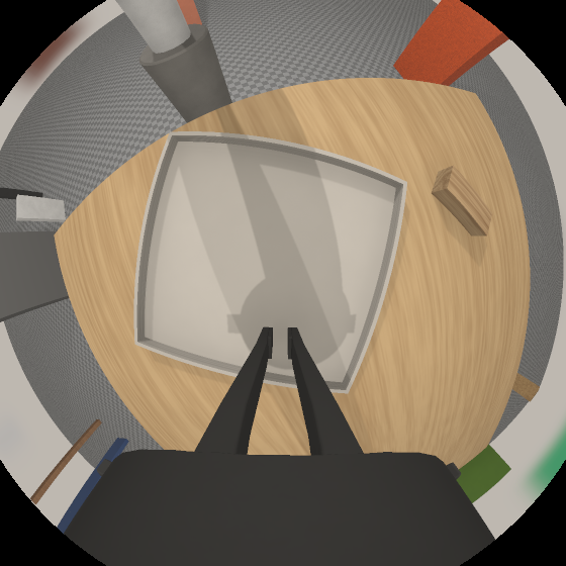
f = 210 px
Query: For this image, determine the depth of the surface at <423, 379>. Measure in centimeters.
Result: About 18.4 cm.
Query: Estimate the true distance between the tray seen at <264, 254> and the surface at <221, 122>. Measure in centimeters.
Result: About 12.5 cm.
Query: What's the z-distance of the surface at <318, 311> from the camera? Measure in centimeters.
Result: About 16.3 cm.
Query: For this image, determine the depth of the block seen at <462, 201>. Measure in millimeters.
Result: About 129 mm.
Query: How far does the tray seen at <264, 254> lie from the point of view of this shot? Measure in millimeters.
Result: About 154 mm.
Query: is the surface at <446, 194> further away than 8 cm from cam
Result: Yes.
